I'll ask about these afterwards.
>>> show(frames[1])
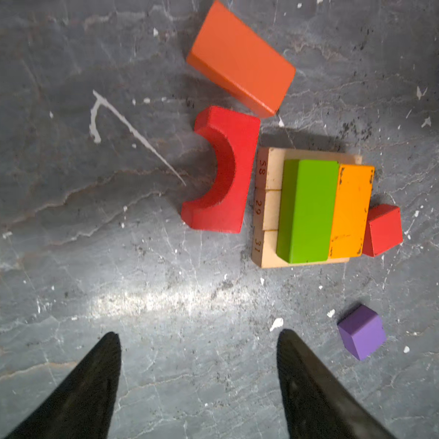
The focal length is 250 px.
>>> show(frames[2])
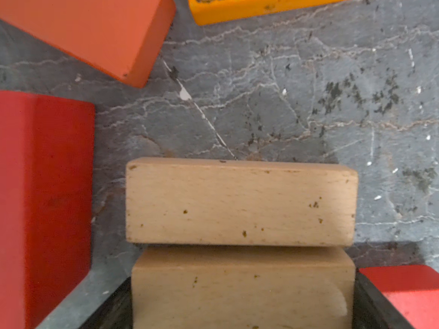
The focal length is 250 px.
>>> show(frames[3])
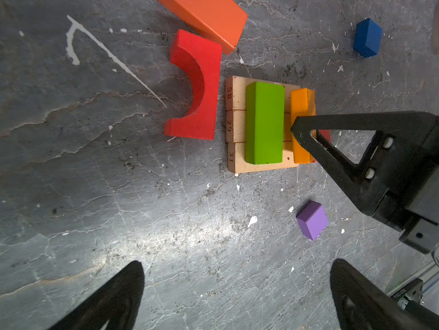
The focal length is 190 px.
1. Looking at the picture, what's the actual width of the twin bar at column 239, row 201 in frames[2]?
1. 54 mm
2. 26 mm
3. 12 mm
2
